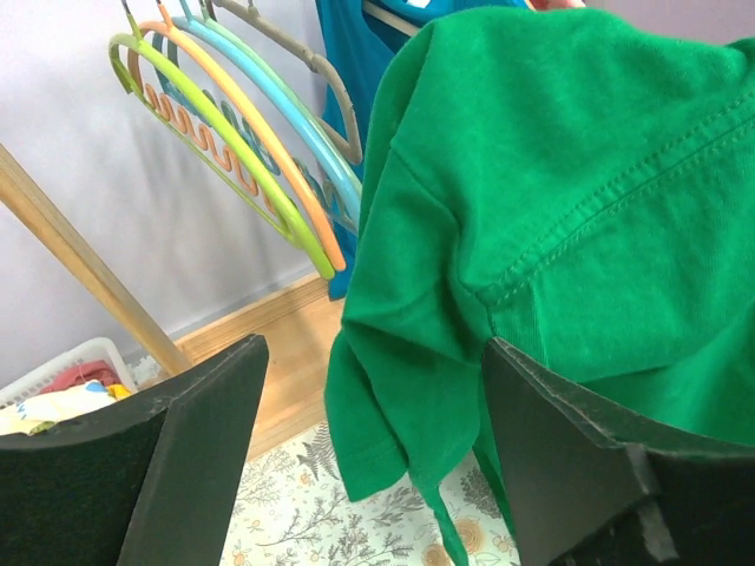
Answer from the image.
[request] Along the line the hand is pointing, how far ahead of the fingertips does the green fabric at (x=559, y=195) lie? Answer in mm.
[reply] 29
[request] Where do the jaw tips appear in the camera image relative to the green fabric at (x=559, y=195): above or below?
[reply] Below
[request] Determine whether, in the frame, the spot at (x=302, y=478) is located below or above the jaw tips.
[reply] Below
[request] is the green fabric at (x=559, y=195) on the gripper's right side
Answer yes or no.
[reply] Yes
